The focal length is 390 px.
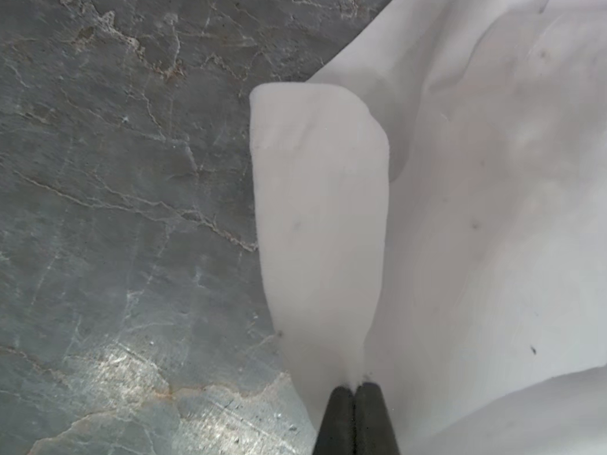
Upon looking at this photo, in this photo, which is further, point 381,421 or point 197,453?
point 197,453

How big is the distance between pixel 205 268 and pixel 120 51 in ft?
0.311

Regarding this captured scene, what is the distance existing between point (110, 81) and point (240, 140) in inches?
2.27

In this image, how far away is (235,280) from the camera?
0.586 feet

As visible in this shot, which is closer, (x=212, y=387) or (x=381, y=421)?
(x=381, y=421)

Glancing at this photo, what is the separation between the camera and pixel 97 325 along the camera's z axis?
174 mm

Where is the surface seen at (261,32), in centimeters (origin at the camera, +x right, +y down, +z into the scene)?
(-1.8, -8.5, 17.9)

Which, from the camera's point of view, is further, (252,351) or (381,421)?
(252,351)

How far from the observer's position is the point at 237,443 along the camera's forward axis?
17.9 centimetres

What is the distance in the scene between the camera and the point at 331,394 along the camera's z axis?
91mm

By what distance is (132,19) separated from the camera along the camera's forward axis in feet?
0.572

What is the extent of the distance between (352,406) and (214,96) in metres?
0.137

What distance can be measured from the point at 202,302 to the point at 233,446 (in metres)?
0.059

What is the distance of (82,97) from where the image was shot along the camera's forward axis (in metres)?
0.173

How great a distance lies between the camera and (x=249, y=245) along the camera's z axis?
7.04 inches

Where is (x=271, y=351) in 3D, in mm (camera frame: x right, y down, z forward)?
(-13, 51, 180)

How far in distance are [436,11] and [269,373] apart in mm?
175

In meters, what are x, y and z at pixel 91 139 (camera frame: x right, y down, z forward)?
(-0.087, -0.035, 0.173)

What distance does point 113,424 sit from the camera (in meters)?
0.175

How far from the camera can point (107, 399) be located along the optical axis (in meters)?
0.175

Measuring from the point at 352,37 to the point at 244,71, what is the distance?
0.179ft
